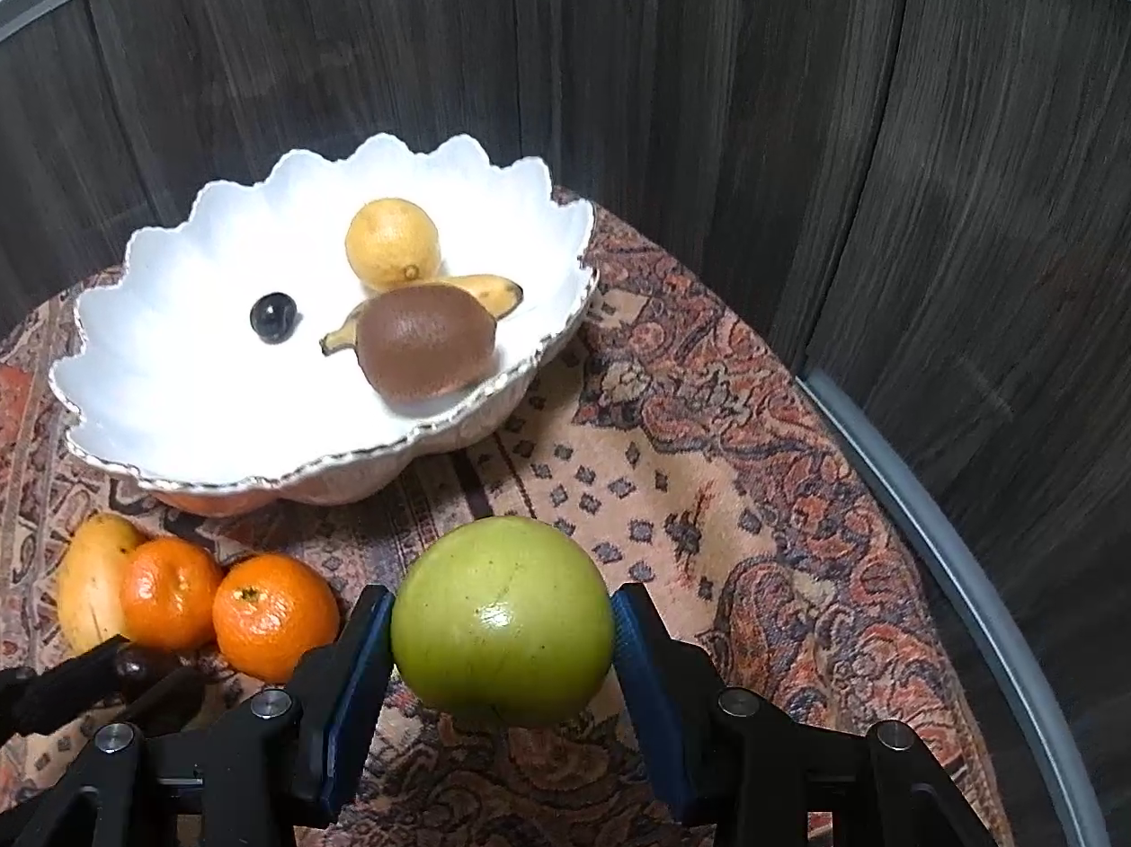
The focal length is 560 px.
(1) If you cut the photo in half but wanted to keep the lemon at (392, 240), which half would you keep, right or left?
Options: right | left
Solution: left
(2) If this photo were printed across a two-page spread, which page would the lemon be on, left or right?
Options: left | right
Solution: left
